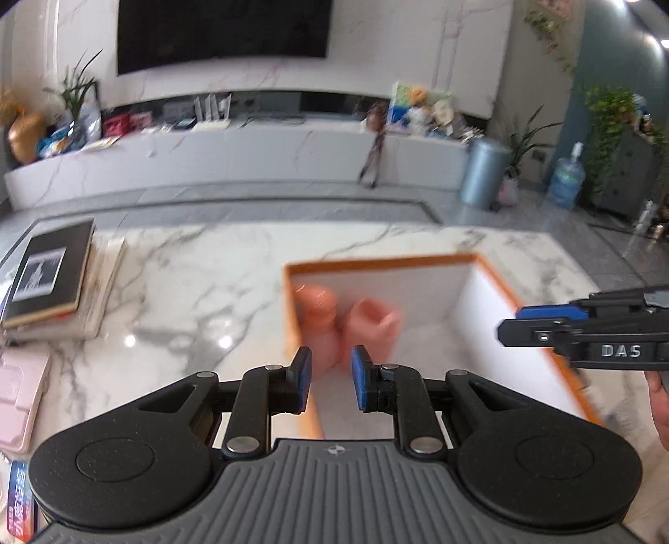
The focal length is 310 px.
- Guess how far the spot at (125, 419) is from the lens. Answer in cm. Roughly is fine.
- 6 cm
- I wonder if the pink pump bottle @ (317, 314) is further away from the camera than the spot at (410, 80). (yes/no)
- no
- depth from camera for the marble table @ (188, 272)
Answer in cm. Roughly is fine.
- 43 cm
